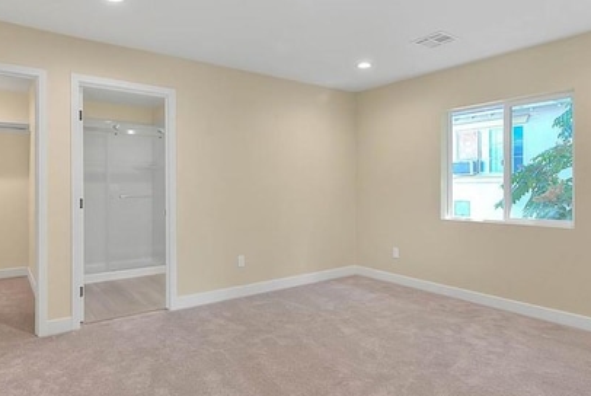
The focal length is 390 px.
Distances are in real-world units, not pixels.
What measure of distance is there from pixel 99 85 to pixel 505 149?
12.9 feet

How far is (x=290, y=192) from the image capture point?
482 cm

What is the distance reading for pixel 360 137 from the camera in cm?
544

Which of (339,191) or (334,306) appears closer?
(334,306)

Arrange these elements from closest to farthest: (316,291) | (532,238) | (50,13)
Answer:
(50,13), (532,238), (316,291)

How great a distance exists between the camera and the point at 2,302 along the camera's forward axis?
4023 mm

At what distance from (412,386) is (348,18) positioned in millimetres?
2619

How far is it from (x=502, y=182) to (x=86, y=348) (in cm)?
408

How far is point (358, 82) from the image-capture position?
16.3ft

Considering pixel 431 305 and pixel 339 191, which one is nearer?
pixel 431 305

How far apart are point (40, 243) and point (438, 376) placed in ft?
10.3

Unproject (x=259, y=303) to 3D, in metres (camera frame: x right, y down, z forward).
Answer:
(-0.38, 1.10, 4.11)

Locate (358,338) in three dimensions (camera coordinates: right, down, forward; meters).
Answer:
(0.50, 1.13, 3.23)

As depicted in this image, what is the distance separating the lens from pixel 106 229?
542 cm

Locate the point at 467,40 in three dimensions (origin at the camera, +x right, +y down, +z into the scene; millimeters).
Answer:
(1511, -1398, 3572)

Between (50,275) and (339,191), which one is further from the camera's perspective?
(339,191)

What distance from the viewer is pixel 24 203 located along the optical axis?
5.19m

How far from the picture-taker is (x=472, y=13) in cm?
304

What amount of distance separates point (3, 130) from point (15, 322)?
2789mm

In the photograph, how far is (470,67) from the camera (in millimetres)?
4246

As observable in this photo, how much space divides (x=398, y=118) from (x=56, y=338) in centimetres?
427

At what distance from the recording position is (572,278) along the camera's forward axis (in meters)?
3.59

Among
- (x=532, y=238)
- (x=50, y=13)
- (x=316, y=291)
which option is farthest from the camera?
(x=316, y=291)
